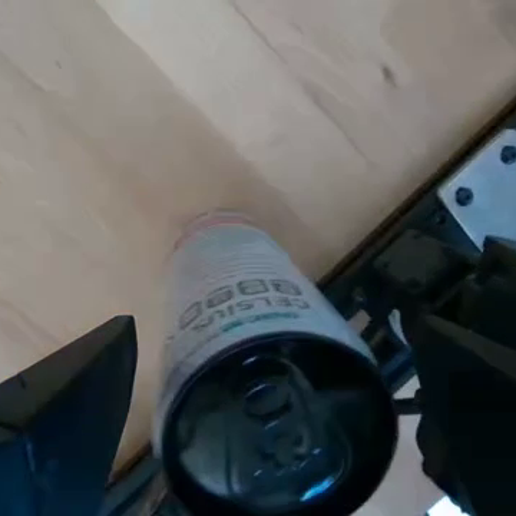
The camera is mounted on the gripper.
From the camera's view, is it untrue that the bracket near (x=500, y=194) is not to the right of the white can near (x=264, y=380)?
[a] no
[b] yes

[b]

In a depth map where nearer surfaces are rendered brighter, which of the white can near (x=264, y=380) or the bracket near (x=500, y=194) would appear brighter?
[a] the bracket
[b] the white can

[b]

With the origin at the bracket near (x=500, y=194) and x increasing to the left in the image, is the white can near (x=264, y=380)'s x coordinate negative or positive?
[a] negative
[b] positive

[b]

With a depth crop keeping only points farther than some threshold, which of the white can near (x=264, y=380) or the bracket near (x=500, y=194) could be kept while the other is removed?
[a] the bracket
[b] the white can

[a]

